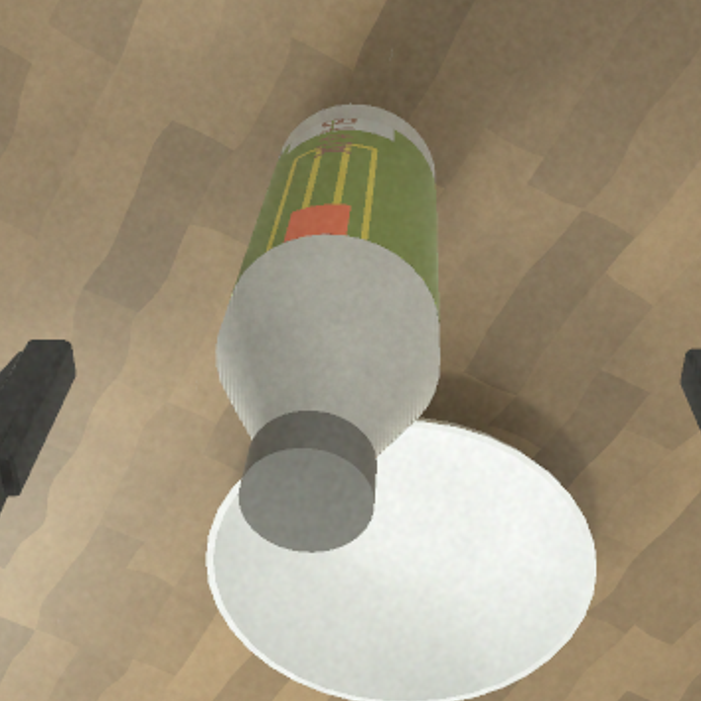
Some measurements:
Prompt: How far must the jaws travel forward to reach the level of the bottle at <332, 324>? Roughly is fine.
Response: approximately 3 inches

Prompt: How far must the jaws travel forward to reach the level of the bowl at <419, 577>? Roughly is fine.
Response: approximately 8 inches

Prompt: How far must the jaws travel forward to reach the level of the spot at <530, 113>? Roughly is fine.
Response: approximately 8 inches

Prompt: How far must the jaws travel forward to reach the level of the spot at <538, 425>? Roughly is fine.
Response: approximately 8 inches

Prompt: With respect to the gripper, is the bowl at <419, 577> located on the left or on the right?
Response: right

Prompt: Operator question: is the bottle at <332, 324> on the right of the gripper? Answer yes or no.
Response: no

